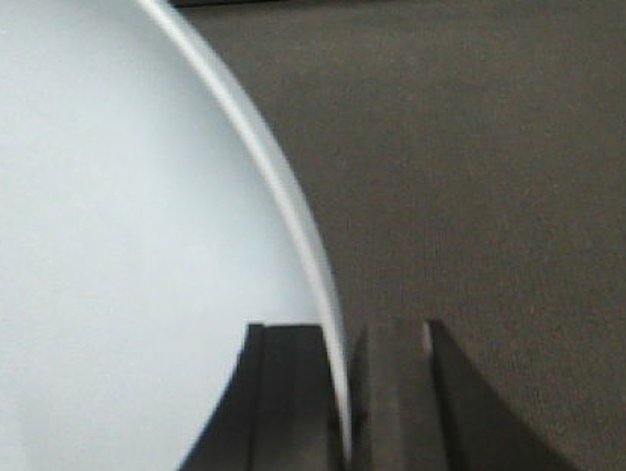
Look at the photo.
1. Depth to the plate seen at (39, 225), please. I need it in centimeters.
Around 14.4 centimeters
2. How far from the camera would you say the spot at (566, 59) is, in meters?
Around 0.701 meters
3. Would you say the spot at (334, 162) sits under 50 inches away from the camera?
Yes
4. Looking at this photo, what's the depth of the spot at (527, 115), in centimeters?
Around 62.8 centimeters
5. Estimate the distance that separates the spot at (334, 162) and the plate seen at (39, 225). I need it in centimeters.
Around 48.3 centimeters
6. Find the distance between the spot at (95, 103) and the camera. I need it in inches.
Around 5.3 inches
